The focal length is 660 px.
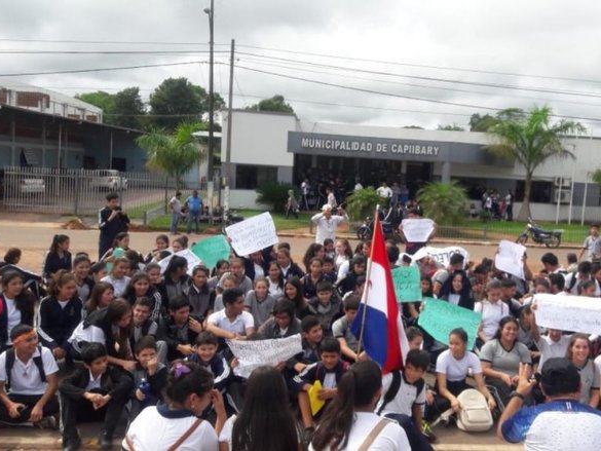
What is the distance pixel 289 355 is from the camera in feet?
18.6

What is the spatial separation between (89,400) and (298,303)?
2.53 metres

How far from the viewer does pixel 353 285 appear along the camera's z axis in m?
8.69

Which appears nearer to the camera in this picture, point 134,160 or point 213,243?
point 213,243

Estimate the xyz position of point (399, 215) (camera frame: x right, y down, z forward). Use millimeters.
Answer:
(3620, -377, 24310)

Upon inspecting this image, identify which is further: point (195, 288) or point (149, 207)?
point (149, 207)

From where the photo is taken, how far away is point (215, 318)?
6.84m

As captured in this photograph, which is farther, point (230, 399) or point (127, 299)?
point (127, 299)

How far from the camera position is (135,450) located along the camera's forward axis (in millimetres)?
3505

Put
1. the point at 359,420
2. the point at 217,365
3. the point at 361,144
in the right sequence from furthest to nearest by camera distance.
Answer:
the point at 361,144 → the point at 217,365 → the point at 359,420

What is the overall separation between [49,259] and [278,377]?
6.66 metres

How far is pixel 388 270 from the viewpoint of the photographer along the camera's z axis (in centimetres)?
491

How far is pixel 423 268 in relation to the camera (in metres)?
9.83

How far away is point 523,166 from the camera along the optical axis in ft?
108

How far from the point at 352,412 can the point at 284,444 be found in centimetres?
38

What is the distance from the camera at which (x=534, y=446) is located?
323 cm

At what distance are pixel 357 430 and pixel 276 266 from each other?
534 centimetres

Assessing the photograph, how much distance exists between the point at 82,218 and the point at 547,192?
74.1 ft

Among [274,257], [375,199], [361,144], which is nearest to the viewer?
[274,257]

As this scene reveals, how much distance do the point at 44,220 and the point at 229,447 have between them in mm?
22428

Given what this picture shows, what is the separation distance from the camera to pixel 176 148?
25.9 metres

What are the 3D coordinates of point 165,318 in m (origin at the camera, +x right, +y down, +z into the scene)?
(-1.41, 0.98, 6.95)

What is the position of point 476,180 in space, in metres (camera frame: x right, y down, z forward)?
(8.98, -2.31, 33.87)
